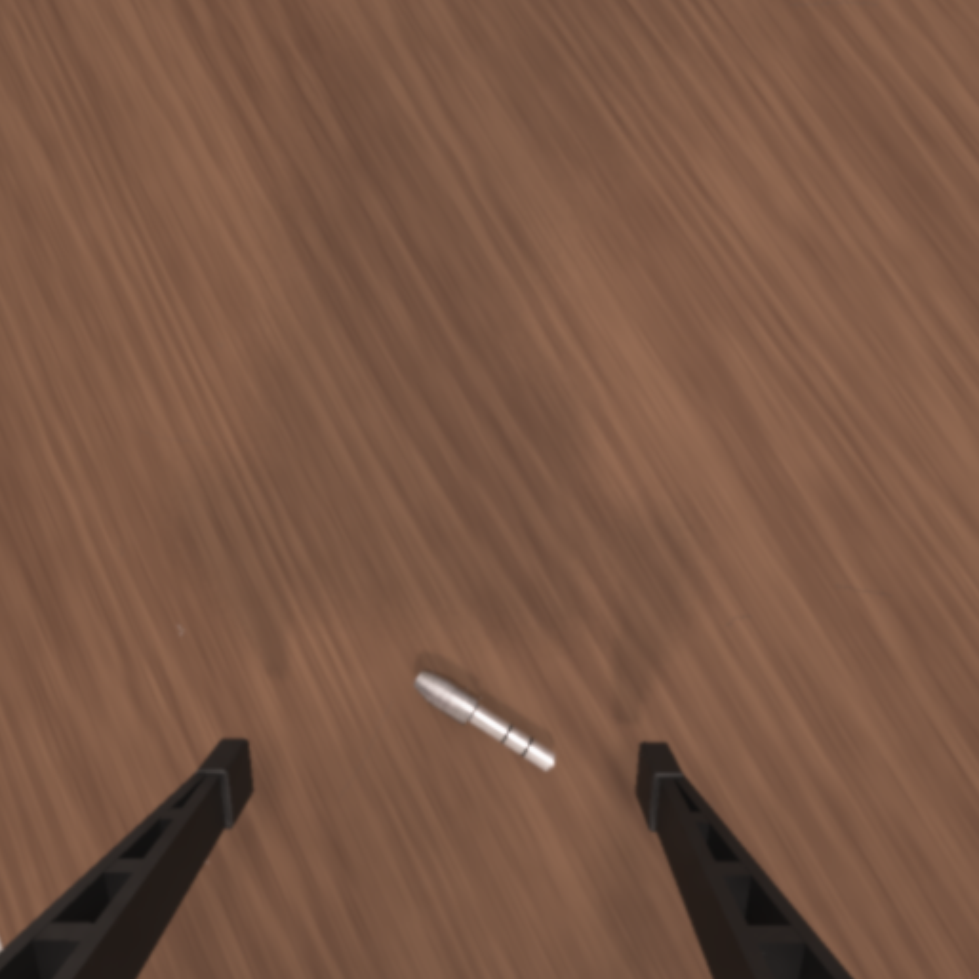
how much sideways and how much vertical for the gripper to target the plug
Correction is 0.9 centimetres right and 0.1 centimetres up.
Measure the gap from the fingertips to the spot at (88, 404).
Around 19.2 centimetres, I'd say.
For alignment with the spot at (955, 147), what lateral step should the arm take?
Roughly 16.9 centimetres right for the spot at (955, 147).
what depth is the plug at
Close to 17.5 centimetres.
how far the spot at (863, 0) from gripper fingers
About 29.3 centimetres straight-line.
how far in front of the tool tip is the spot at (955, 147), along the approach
Approx. 7.5 centimetres.
